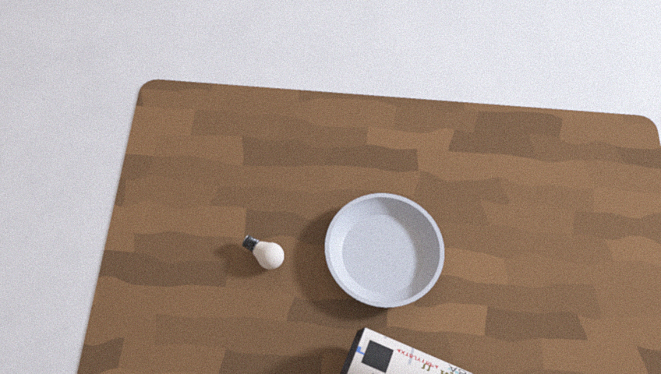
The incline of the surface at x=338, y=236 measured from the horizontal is 40°.
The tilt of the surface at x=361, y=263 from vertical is 90°.
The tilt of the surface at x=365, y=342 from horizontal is 27°.
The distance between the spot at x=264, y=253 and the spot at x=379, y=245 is 101mm.
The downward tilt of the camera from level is 65°.
